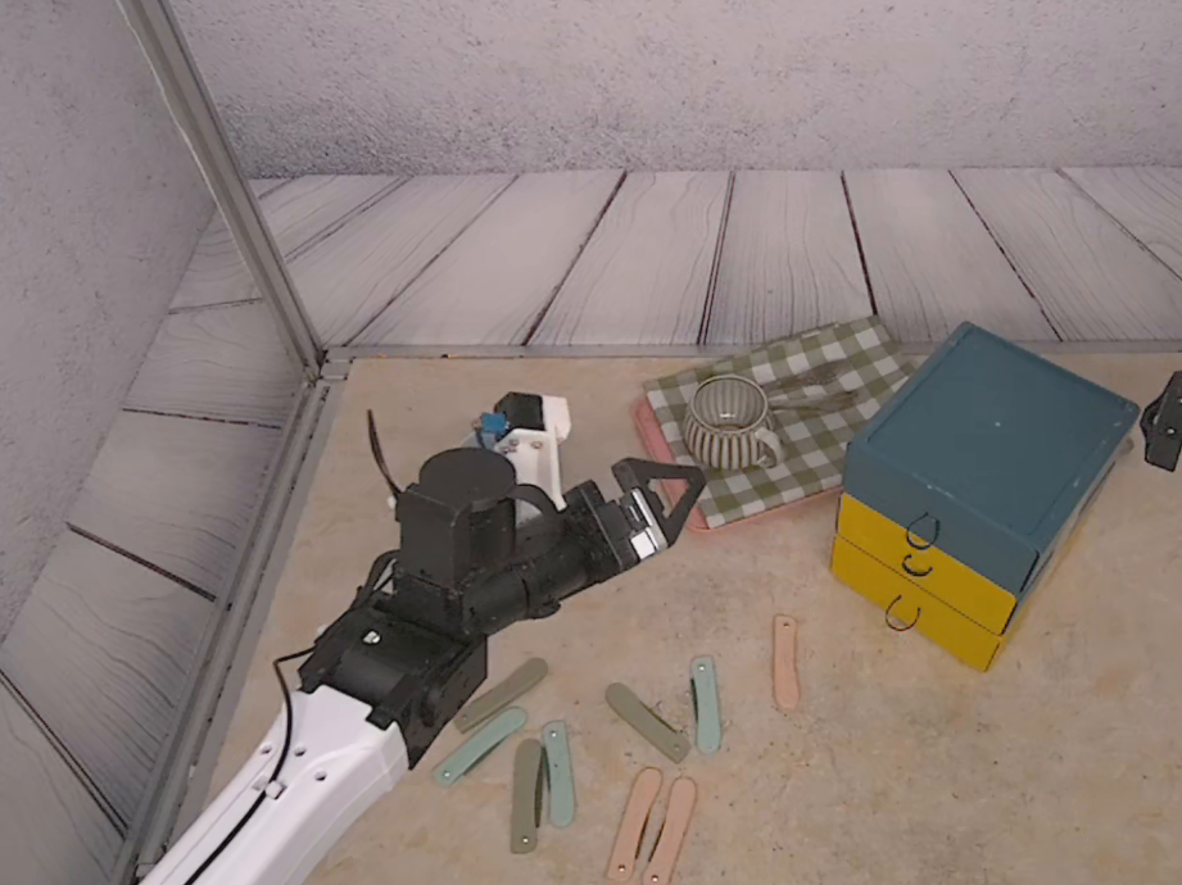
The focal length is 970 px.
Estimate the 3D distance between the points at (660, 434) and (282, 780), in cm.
69.0
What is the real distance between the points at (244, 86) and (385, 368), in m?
0.371
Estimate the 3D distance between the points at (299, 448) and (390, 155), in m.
0.372
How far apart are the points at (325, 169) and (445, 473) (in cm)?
65.3
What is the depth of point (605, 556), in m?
0.646
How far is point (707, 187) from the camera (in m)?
1.098
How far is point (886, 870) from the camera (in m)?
0.832
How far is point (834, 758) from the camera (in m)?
0.895
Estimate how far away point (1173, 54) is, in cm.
97.5
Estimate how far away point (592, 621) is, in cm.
99.2
